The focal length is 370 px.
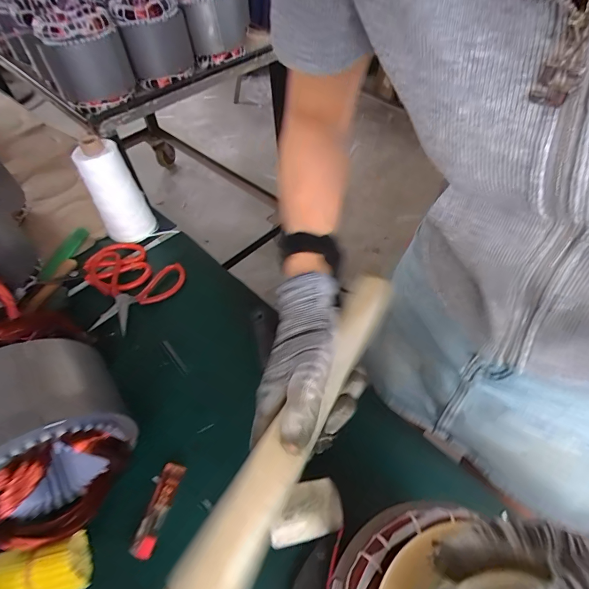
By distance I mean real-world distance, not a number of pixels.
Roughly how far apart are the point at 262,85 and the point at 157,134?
2.862 feet

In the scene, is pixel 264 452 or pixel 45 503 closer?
pixel 264 452

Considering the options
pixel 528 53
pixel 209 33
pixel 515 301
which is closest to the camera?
pixel 528 53

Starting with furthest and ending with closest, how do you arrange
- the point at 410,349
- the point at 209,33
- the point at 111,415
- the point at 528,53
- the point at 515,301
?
the point at 209,33 → the point at 410,349 → the point at 111,415 → the point at 515,301 → the point at 528,53

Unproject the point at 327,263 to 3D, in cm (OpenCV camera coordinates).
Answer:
(2.9, -2.8, 33.2)

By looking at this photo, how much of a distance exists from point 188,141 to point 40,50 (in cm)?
153.7

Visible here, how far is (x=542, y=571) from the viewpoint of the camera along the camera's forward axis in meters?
0.16

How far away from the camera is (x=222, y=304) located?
578mm

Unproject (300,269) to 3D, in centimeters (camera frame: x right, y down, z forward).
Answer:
(0.5, -2.2, 32.3)

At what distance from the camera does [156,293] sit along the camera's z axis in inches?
22.50

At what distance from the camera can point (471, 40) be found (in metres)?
0.17

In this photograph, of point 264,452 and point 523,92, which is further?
point 264,452

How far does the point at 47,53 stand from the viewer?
813 mm

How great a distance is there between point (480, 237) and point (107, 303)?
1.658 ft

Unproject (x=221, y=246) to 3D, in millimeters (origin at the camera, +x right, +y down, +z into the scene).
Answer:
(-340, -225, 1743)

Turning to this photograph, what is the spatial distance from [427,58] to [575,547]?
9.36 inches

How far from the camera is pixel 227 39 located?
0.93m

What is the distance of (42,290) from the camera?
550 millimetres

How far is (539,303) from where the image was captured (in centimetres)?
28.5

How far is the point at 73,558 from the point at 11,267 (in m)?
0.46

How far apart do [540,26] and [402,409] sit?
52.3 cm

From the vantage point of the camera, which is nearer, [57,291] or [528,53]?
[528,53]

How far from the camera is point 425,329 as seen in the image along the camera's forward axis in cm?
43.2
